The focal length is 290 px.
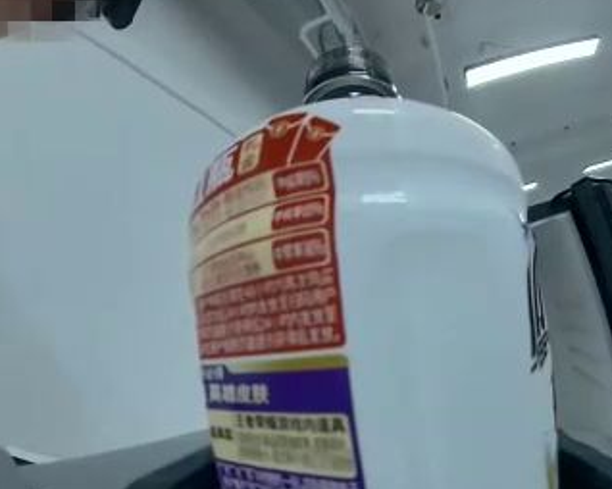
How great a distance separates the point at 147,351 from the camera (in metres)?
0.70

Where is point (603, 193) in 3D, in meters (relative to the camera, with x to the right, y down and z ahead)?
(0.315, -0.070, 0.211)

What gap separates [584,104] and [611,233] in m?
5.02

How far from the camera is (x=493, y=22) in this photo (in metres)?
2.12

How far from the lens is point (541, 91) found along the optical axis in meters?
2.86

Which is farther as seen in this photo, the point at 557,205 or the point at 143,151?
the point at 143,151

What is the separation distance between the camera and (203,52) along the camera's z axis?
1370 millimetres

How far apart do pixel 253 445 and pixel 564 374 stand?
0.58 metres

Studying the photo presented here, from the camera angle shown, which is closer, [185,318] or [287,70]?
[185,318]

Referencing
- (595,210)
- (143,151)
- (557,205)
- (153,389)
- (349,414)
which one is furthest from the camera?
(143,151)

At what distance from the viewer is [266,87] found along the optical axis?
1871 mm

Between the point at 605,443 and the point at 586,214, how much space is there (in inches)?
12.45

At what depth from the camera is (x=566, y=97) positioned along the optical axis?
284.5 cm

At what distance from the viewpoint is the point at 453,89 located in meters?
3.03

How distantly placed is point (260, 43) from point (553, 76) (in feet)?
11.33

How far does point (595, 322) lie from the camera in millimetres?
229

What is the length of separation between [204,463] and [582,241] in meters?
0.40

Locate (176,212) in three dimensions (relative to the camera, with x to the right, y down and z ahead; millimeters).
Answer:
(-418, -105, 960)

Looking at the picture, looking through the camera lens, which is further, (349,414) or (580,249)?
(580,249)

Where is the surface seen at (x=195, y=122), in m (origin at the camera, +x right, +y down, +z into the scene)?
(-0.458, -0.488, 1.184)

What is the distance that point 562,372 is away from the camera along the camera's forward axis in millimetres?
355

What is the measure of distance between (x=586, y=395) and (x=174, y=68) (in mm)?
1641

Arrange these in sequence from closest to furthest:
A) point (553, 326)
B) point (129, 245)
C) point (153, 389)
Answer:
point (553, 326)
point (153, 389)
point (129, 245)
